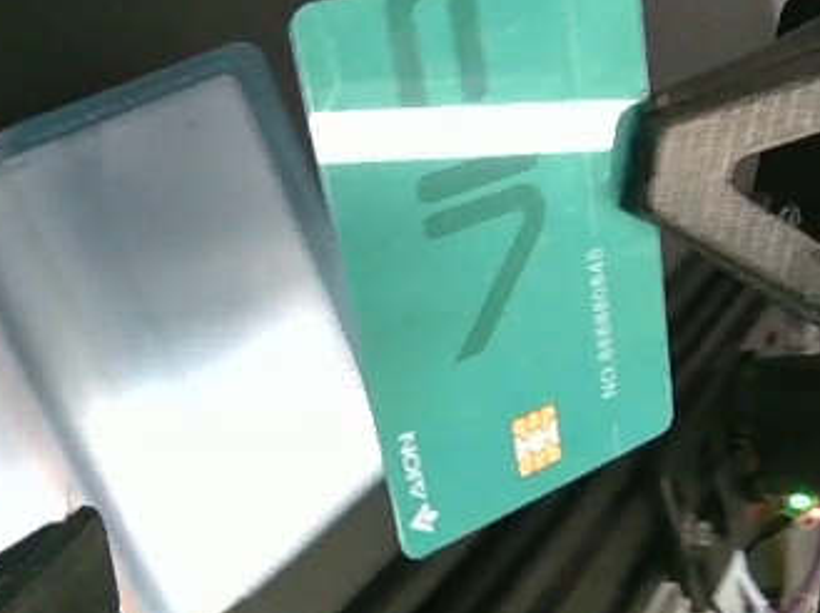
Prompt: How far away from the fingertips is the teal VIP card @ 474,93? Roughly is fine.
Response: 0.07 metres

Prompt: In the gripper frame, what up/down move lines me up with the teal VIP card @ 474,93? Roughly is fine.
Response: up by 0.03 metres

